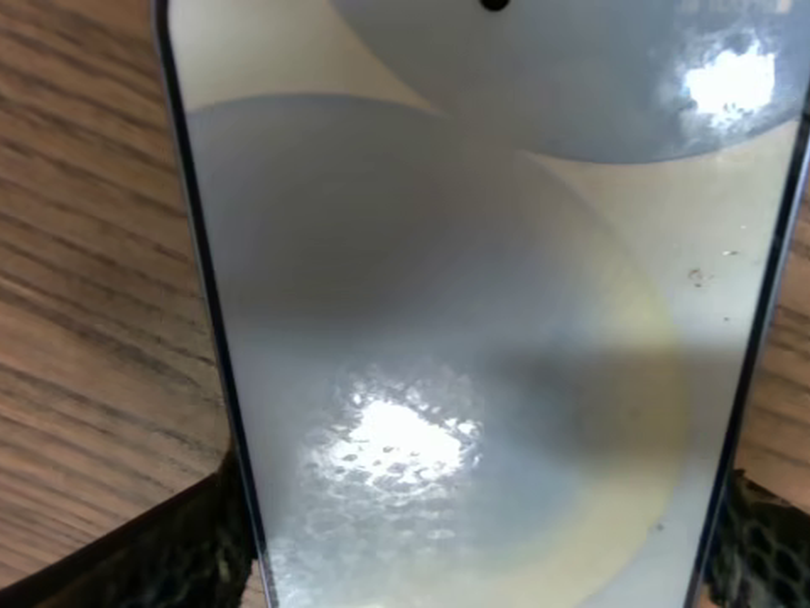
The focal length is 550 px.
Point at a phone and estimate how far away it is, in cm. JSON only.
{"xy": [493, 174], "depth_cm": 6.5}
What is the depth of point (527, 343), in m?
0.074
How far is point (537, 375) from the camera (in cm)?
7.7
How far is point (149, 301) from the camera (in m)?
0.083
